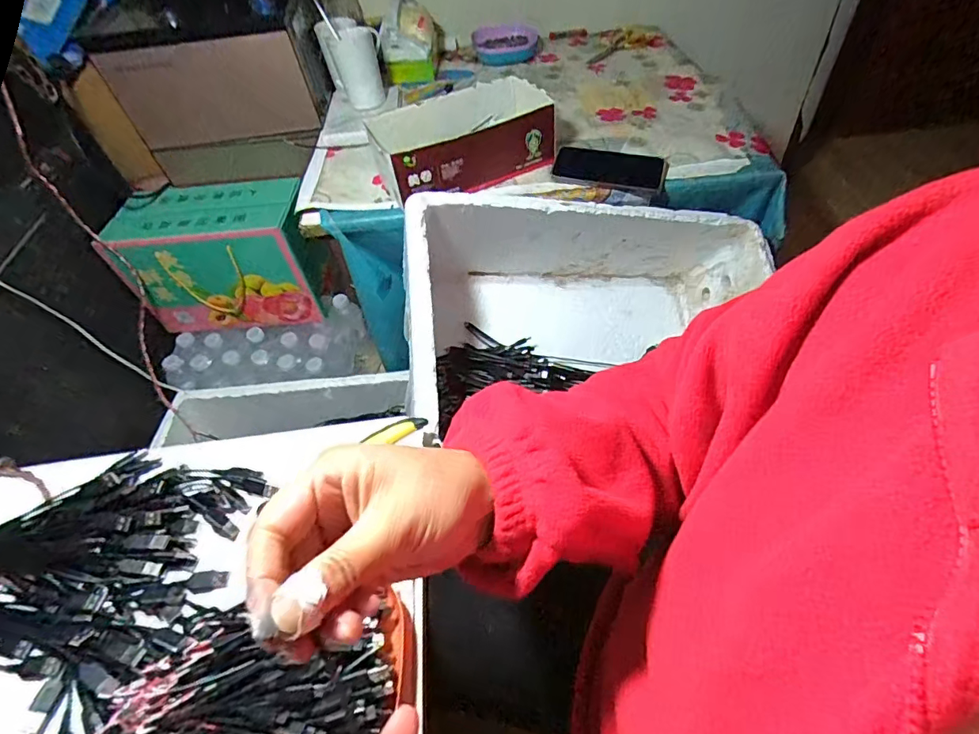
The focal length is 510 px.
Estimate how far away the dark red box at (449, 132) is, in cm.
76.4
